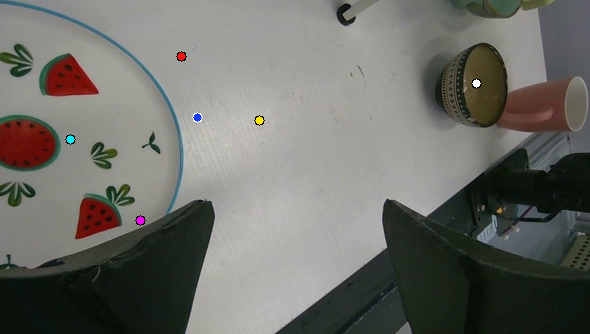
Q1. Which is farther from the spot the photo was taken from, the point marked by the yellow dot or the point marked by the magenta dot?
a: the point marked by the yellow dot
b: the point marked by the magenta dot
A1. a

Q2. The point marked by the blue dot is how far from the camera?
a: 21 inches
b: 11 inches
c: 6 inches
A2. b

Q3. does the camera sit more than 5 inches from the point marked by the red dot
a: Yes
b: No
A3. a

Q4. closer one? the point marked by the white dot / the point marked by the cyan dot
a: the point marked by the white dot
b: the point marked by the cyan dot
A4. b

